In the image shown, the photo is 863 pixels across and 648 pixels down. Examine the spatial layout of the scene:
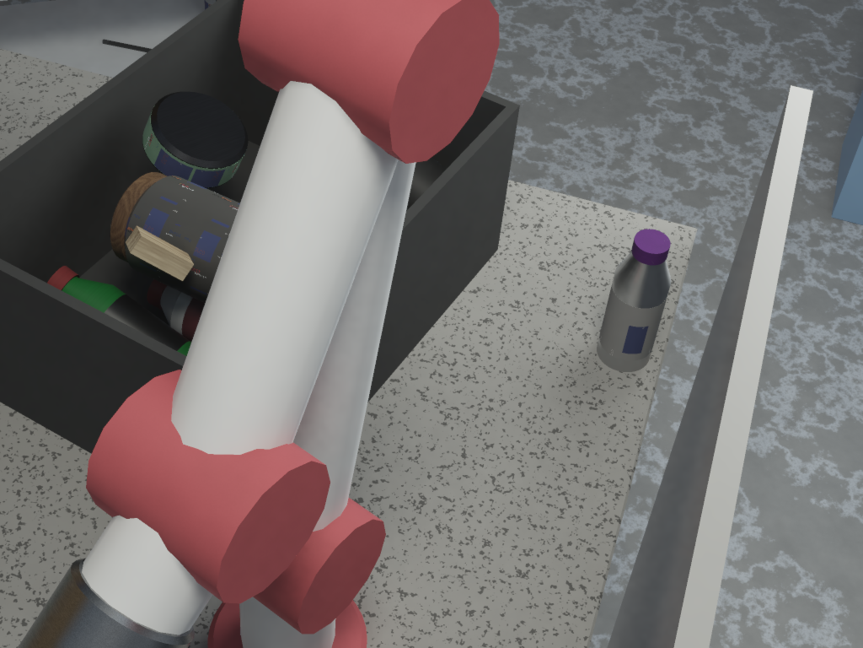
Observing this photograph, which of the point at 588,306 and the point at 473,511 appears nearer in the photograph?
the point at 473,511

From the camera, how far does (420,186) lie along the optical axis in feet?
3.905

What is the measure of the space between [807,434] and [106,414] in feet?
4.827

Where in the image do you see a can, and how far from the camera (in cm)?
(195, 138), 113.9 cm

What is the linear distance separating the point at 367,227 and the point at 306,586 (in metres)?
0.258

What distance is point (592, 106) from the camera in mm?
2793

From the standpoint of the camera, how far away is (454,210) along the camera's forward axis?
1.137 meters

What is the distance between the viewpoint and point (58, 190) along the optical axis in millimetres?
1137

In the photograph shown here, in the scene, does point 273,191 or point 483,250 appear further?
point 483,250

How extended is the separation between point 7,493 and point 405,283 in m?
0.353

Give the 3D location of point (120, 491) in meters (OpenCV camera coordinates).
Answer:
(-0.155, 0.083, 0.679)

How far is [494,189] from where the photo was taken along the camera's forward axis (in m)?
1.206

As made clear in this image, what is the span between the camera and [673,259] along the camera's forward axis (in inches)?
51.26

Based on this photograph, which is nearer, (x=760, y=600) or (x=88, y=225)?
(x=88, y=225)

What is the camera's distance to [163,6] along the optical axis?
8.344 feet

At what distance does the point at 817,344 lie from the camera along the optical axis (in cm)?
236.9

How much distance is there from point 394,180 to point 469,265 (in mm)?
568

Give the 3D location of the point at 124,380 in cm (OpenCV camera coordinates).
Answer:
(-22.4, 4.1, 99.1)
